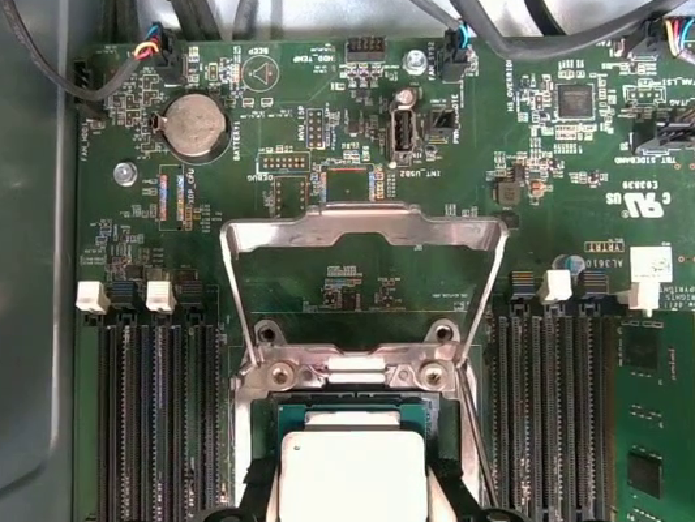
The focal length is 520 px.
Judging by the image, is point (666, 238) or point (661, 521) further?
point (666, 238)

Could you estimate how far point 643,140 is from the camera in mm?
167

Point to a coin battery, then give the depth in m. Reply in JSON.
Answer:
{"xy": [197, 127], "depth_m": 0.161}

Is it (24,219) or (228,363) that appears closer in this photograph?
(24,219)

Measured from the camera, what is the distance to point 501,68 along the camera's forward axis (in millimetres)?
172

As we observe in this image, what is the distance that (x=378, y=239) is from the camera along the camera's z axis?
0.166 meters

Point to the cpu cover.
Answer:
(363, 230)

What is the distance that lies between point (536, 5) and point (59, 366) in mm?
194

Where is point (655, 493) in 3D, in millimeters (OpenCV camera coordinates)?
(83, 63, 141)

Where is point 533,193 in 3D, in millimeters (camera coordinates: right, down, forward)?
(59, -21, 168)

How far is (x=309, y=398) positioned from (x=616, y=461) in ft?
0.307

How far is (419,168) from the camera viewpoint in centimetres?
16.9

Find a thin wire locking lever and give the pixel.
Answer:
(471,418)

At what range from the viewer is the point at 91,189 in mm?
165

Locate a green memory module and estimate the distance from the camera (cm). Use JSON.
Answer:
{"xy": [657, 443], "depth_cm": 14.1}

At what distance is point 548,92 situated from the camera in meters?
0.172

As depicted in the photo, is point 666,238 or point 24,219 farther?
point 666,238

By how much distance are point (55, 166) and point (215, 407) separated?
0.091 m

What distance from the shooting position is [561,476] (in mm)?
160

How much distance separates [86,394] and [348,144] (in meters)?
0.116

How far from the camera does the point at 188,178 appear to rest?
6.55 inches
